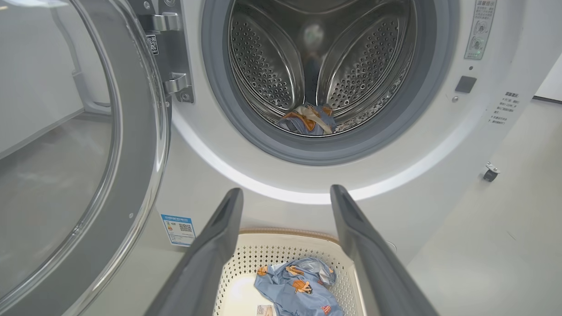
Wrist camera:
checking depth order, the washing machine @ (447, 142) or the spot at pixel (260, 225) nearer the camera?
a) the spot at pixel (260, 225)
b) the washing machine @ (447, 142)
b
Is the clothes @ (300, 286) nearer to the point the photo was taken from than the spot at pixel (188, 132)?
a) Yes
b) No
b
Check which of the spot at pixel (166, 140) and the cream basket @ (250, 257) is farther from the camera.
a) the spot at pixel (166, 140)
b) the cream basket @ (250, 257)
b
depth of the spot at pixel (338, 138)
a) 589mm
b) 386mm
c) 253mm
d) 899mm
b
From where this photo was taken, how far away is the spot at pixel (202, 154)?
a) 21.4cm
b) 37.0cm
b
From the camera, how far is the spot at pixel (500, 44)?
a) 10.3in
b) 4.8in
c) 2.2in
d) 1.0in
a
